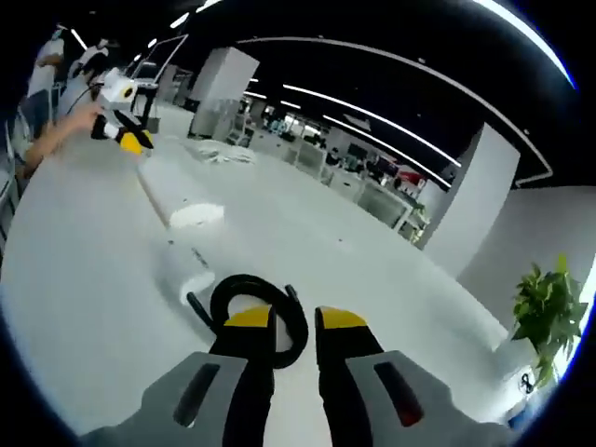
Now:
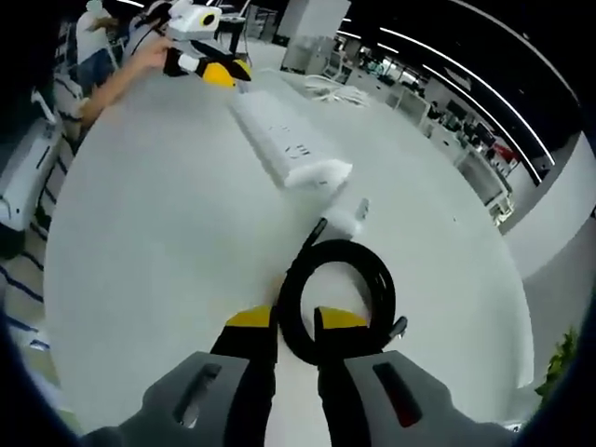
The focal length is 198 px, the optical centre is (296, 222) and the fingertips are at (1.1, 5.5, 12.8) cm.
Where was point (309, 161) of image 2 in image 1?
[185, 205]
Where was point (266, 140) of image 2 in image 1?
[158, 193]
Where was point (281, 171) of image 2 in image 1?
[167, 215]
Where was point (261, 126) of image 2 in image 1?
[156, 184]
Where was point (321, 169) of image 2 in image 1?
[196, 211]
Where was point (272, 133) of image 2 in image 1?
[162, 189]
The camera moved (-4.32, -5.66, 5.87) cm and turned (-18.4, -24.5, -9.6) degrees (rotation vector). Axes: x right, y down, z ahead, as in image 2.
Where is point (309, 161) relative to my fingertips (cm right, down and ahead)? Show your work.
In image 1: (185, 205)
Lens distortion: significant, but it mostly cancels in the depth
Corrected for the turn = (185, 205) rotated by (18.4, 24.5, 9.6) degrees = (284, 132)
Parallax in y = 132 − 161 = -29 px
Pixels from centre = 132 − 222 = -90 px
Depth = (focal length × move down − pixels from centre × move ahead) ÷ parallax = (198 × (-5.66) − (-90) × 5.87) ÷ (-29) = (-1120.68 − (-528.3)) ÷ (-29) = -592.38 ÷ (-29) = 20.4 cm
Right of the camera ≈ 1.4 cm
Down from the camera ≈ -6.6 cm
From the fingertips = (right, down, depth) − fingertips = (1.4, -6.6, 20.4) − (1.1, 5.5, 12.8) = (0.3, -12.1, 7.6) cm
Between the fingers? no
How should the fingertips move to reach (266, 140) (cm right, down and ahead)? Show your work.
In image 1: (158, 193)
Lens distortion: too large to triangulate
Depth ≈ 21.9 cm
Right of the camera ≈ -3.5 cm
Down from the camera ≈ -9.9 cm
From the fingertips = (right, down, depth) − fingertips = (-3.5, -9.9, 21.9) − (1.1, 5.5, 12.8) = (-4.6, -15.4, 9.1) cm
Between the fingers? no
